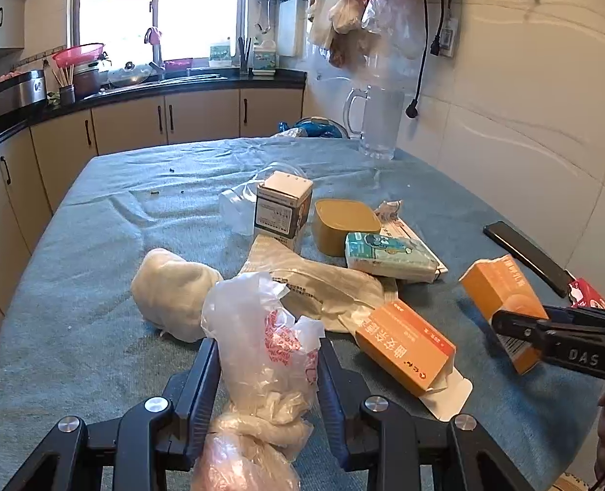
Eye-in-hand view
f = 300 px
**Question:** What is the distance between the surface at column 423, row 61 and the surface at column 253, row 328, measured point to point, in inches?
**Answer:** around 34.6 in

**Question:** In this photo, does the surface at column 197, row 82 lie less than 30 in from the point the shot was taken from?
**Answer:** no

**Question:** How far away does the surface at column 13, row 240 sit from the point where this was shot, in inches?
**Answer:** around 31.8 in

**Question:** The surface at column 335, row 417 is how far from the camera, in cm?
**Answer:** around 7.5 cm

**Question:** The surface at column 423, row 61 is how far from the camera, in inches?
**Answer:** around 26.8 in

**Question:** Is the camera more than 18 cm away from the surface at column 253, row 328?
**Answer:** no

